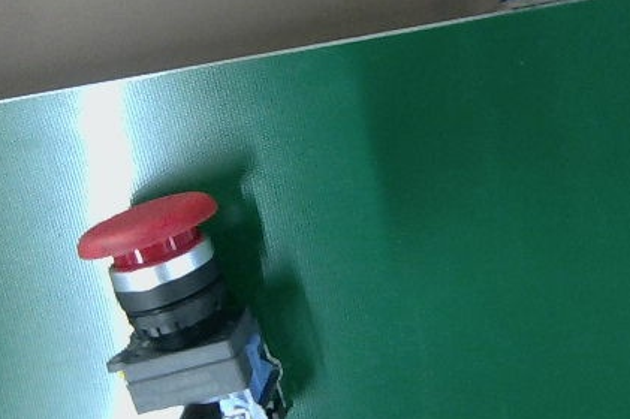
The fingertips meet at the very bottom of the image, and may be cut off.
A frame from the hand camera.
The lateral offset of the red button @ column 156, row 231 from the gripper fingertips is 7.2 centimeters left.
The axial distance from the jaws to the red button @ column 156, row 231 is 3.1 centimeters.
